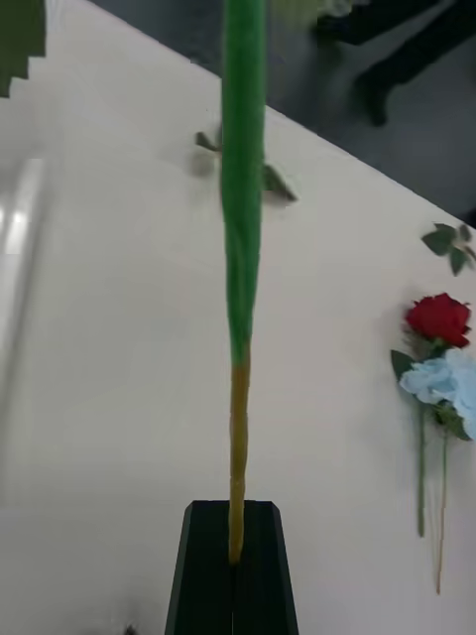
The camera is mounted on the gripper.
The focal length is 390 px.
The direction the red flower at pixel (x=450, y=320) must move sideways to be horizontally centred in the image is left.
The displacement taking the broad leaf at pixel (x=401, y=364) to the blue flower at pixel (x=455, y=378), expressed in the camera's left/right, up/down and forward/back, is 43 mm right, 10 mm down and 55 mm back.
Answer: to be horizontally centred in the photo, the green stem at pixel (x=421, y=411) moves left.
